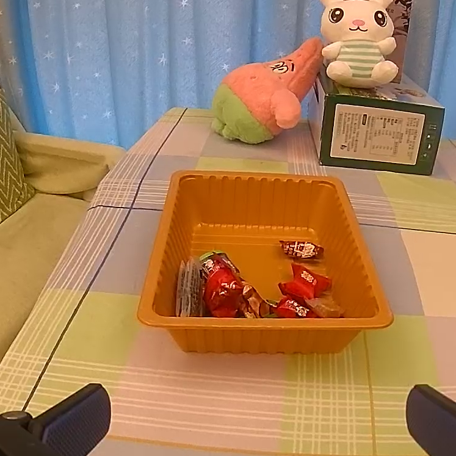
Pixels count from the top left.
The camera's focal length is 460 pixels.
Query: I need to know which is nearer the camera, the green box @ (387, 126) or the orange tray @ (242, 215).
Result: The orange tray is closer to the camera.
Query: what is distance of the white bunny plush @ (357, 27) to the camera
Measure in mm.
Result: Maybe 644 mm.
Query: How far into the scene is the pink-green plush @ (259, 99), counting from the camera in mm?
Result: It's about 735 mm away.
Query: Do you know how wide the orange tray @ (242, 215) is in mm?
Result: I'd estimate 213 mm.
